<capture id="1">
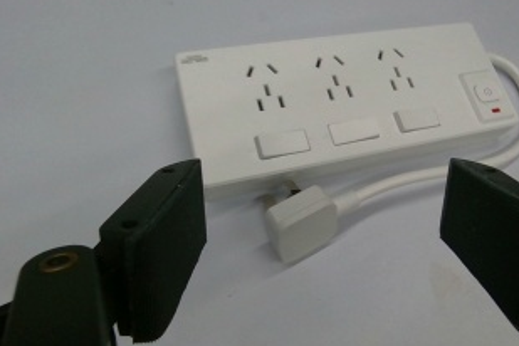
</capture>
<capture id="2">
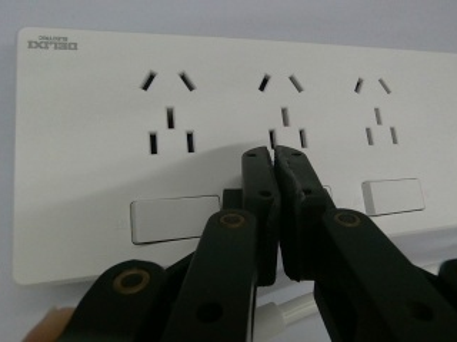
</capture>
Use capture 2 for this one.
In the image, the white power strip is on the left.
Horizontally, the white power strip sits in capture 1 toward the right.
